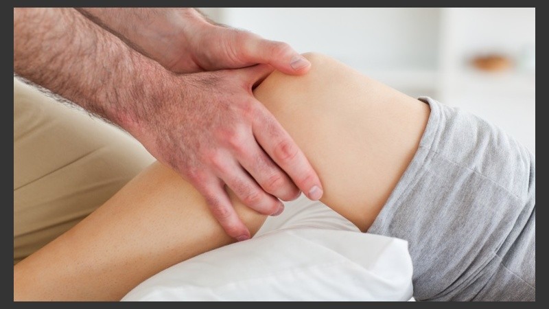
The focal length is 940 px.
### What's the distance between the gray shorts at (466, 211) and the white pillow at (291, 264)?
Options: 19.9 cm | 4.4 cm | 9.4 cm
19.9 cm

